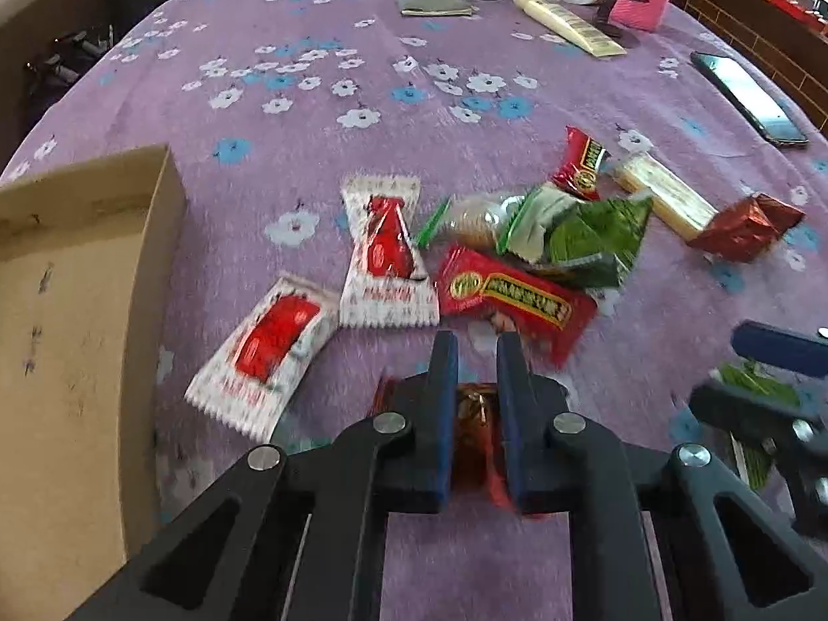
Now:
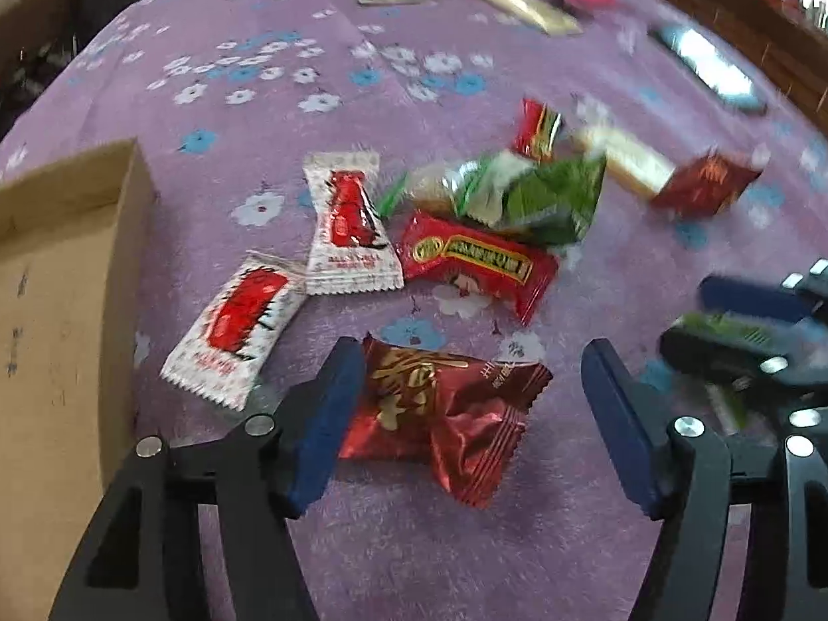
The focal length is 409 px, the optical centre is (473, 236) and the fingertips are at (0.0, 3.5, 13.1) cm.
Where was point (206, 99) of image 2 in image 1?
[242, 106]
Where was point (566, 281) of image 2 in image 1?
[604, 325]
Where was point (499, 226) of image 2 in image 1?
[540, 265]
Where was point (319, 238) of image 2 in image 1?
[355, 266]
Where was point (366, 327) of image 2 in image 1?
[398, 362]
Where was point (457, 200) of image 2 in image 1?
[499, 236]
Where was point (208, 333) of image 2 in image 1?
[235, 358]
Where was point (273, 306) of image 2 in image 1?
[305, 335]
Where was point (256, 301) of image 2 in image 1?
[287, 328]
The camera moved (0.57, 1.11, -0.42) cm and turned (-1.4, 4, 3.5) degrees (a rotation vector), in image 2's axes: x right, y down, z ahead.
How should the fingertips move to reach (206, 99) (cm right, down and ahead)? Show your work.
Match in image 1: (242, 106)
Lens distortion: too large to triangulate
Depth by eye ≈ 23.9 cm
Right of the camera ≈ -19.4 cm
Down from the camera ≈ -10.0 cm
Offset = (right, down, depth) − fingertips = (-19.4, -10.0, 23.9) − (0.0, 3.5, 13.1) = (-19.4, -13.5, 10.8) cm
Is that point where the fingertips would close? no
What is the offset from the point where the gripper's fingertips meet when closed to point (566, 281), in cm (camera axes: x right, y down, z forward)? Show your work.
Match in image 1: (604, 325)
Lens distortion: too large to triangulate
Depth by eye ≈ 18.2 cm
Right of the camera ≈ 4.3 cm
Down from the camera ≈ 2.0 cm
Offset = (right, down, depth) − fingertips = (4.3, 2.0, 18.2) − (0.0, 3.5, 13.1) = (4.3, -1.5, 5.1) cm
Is that point where the fingertips would close? no
